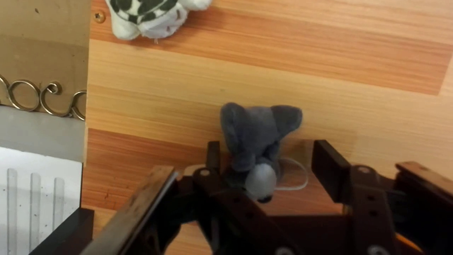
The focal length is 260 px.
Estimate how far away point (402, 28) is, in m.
0.16
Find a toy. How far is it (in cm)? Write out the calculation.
Pixel: (257, 126)
Endpoints: (257, 199), (261, 106)
Size in pixels = sqrt((261 - 257)^2 + (199 - 106)^2) = 93 px
True size ≈ 5.7 cm
Distance from the camera = focal length * true size / size in pixels = 260 * 5.7 / 93 = 15.9 cm
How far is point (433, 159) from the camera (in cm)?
17.1
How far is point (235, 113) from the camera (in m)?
0.15
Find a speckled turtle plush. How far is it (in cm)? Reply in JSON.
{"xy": [151, 18], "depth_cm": 14.5}
